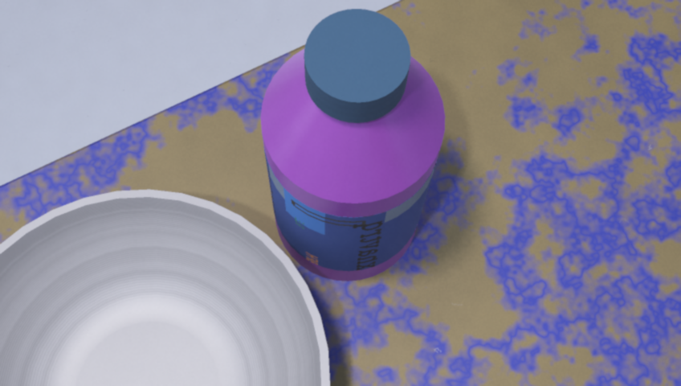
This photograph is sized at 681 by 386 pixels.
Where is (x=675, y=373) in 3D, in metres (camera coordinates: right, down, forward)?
(0.132, 0.071, 0.348)

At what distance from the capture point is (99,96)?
1309 millimetres

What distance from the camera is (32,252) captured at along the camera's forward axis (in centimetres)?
33.0

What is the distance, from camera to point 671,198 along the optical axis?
375 mm

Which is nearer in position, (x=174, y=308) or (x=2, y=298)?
(x=2, y=298)

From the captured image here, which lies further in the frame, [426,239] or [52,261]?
[426,239]

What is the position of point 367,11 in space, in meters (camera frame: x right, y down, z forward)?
(0.008, -0.052, 0.254)

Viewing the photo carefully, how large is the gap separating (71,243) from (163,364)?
5.8cm

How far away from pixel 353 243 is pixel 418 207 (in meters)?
0.027

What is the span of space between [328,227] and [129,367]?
0.104 m

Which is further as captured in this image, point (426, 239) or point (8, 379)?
point (426, 239)

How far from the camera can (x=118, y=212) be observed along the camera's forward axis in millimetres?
335

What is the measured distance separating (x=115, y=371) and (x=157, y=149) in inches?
3.76

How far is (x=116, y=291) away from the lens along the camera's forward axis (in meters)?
0.349

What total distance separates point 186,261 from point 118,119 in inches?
39.21

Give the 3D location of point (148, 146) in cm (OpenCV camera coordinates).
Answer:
(-8.2, -2.0, 37.9)

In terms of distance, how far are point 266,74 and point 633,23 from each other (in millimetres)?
169

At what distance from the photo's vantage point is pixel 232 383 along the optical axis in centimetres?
33.9

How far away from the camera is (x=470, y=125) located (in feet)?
1.264

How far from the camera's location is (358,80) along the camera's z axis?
24.6 centimetres

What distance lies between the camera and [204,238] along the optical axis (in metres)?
0.340
